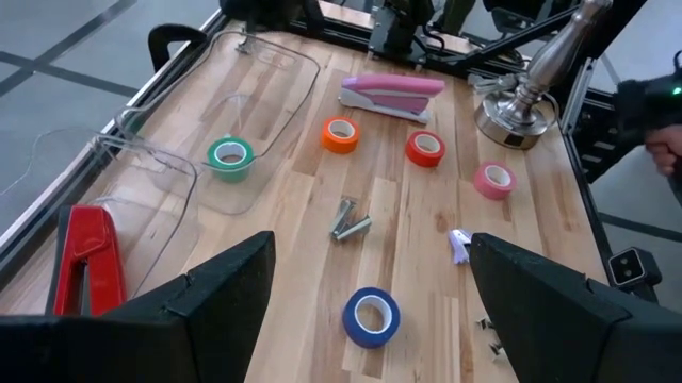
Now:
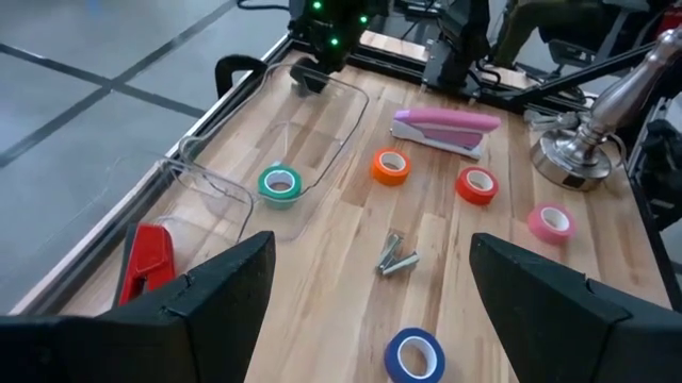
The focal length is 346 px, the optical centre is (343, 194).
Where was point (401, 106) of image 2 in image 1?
[348, 74]
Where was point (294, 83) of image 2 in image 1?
[239, 52]
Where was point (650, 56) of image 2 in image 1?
[576, 16]
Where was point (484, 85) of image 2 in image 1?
[429, 51]
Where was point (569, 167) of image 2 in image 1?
[510, 127]
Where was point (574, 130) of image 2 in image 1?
[513, 91]
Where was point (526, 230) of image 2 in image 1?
[472, 188]
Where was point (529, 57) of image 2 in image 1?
[474, 27]
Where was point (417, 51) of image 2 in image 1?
[362, 18]
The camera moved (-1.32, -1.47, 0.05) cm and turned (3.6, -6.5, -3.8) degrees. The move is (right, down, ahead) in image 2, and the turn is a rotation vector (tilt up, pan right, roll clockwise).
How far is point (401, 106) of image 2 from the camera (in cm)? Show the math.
Match in image 1: (348, 74)
Lens distortion: small
Corrected for the turn = (348, 74) rotated by (-3.6, 6.5, 3.8) degrees = (394, 99)
Disparity in x = 394 - 401 = -7 px, too small to triangulate
Depth ≈ 69.9 cm
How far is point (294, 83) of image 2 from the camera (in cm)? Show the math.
Match in image 1: (239, 52)
Lens distortion: small
Corrected for the turn = (239, 52) rotated by (-3.6, 6.5, 3.8) degrees = (291, 75)
Disparity in y = 75 - 83 = -8 px, too small to triangulate
Depth ≈ 70.4 cm
